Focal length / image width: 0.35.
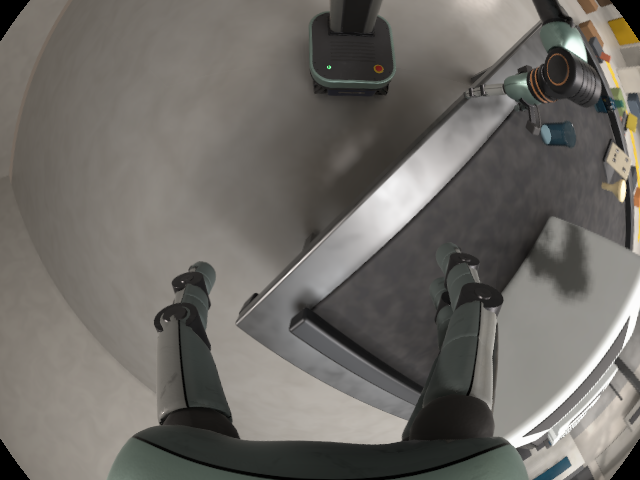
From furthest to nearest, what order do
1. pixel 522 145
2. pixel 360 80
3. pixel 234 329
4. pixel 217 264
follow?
pixel 234 329 → pixel 217 264 → pixel 360 80 → pixel 522 145

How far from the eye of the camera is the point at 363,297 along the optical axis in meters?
0.483

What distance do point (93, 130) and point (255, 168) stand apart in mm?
1771

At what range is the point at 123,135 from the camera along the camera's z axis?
1173 mm

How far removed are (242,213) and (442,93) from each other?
4.836ft

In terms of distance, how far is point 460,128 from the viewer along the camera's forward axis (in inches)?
14.54

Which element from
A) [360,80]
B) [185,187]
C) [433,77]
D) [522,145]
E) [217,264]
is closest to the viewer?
[522,145]

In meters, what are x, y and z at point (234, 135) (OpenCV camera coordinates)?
(-0.513, -0.628, 1.198)

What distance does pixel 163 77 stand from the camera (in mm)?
1043

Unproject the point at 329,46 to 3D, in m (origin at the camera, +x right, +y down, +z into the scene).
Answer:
(0.046, -0.927, 0.809)

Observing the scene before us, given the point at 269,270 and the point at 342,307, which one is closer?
the point at 342,307

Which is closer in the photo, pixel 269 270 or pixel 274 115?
pixel 274 115

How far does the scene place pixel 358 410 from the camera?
202.0 centimetres

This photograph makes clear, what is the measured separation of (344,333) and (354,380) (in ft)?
0.744

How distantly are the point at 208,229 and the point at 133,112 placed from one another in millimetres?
1161

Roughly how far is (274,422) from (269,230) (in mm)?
2543

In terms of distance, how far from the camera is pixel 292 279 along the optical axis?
49.2 centimetres

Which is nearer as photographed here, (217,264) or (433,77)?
(433,77)

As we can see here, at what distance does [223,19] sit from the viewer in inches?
35.85

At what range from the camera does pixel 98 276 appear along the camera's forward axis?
1.624 meters

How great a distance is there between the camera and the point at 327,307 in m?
0.495

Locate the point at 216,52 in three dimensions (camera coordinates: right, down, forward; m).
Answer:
(-0.671, -1.215, 1.005)

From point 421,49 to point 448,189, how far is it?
4.202 ft
